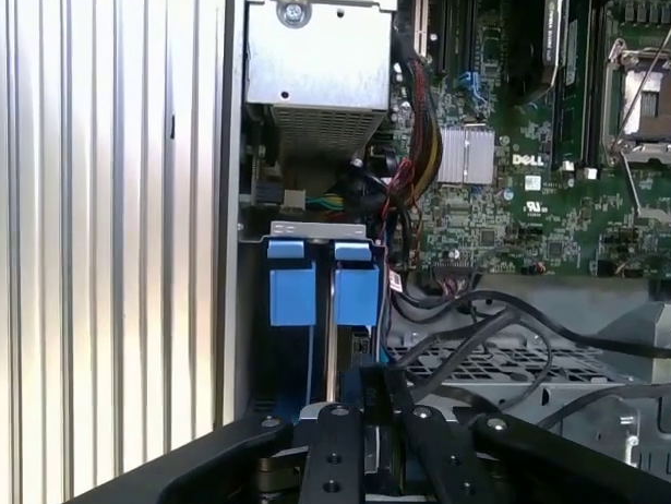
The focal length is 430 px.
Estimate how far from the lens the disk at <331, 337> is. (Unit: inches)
It's 8.2 inches away.
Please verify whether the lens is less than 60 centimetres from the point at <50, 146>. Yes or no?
yes
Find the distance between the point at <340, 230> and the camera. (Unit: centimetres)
Somewhere near 19.8 centimetres.
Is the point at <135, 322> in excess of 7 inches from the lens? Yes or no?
yes
